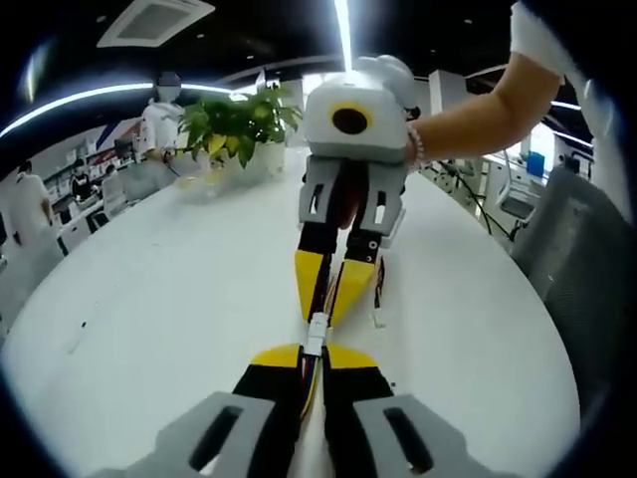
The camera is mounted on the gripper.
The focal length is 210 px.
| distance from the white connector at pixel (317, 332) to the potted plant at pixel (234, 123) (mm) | 539 |
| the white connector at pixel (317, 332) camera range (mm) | 131 |
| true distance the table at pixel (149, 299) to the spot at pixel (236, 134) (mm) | 442 |
